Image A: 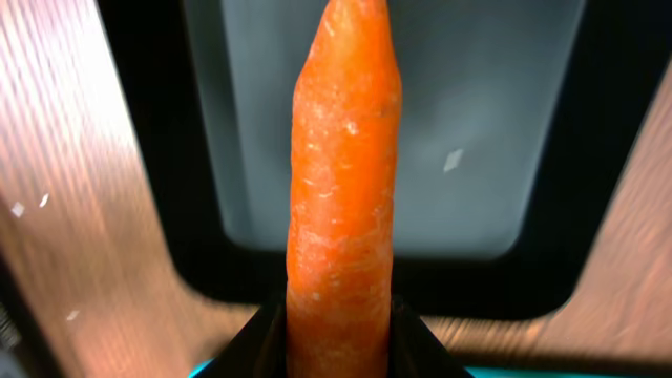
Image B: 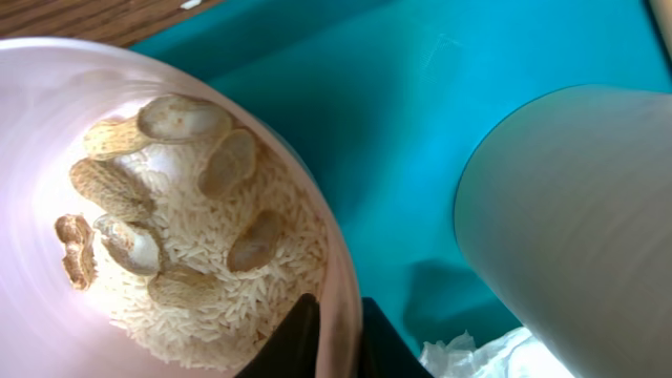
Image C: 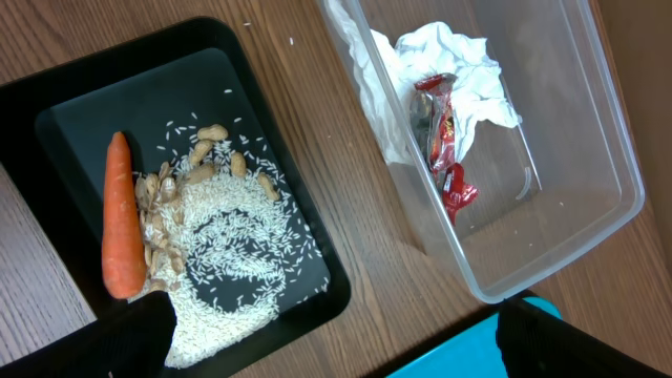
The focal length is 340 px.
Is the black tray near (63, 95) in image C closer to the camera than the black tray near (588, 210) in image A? no
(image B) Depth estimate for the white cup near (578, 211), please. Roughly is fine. 7 cm
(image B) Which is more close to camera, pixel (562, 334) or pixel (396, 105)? pixel (562, 334)
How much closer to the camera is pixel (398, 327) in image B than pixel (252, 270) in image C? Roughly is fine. 19 cm
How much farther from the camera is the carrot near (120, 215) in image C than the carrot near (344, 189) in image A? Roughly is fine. 20 cm
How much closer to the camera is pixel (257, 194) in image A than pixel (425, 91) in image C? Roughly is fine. 11 cm
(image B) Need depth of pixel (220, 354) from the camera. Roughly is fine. 12 cm
